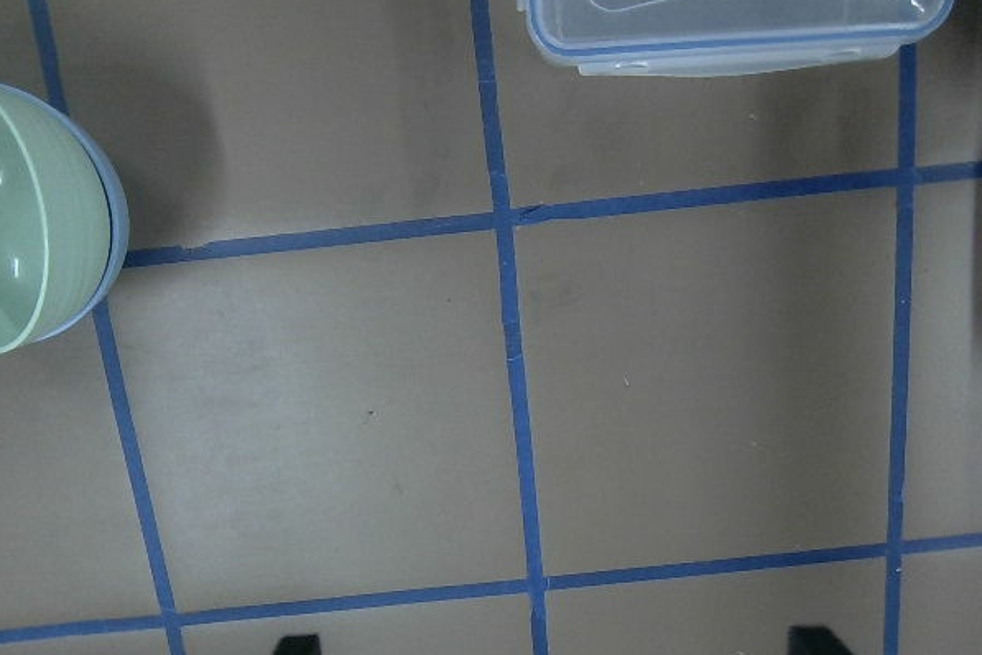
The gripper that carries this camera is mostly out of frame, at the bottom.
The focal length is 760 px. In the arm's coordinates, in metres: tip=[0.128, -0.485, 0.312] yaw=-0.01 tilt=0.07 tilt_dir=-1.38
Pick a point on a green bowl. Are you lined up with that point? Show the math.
Green bowl: pixel (20, 198)
Where the gripper would land: (509, 378)
Offset right in the picture ≈ -0.274 m
Offset up in the picture ≈ 0.113 m
Picture right, in the arm's axes = (cos(yaw), sin(yaw)) = (cos(-0.01), sin(-0.01)) = (1.000, -0.010)
Picture up, in the arm's axes = (-sin(yaw), cos(yaw)) = (0.010, 1.000)
Move = offset right × picture right + offset up × picture up = -0.274 × (1.000, -0.010) + 0.113 × (0.010, 1.000) = (-0.273, 0.116) m
Target = tip + move = (0.128, -0.485) + (-0.273, 0.116) = (-0.145, -0.369) m
Length of the move = √((-0.273)² + 0.116²) = 0.297 m
Lined up (within 0.02 m)? 0.297 ≥ 0.02, so no
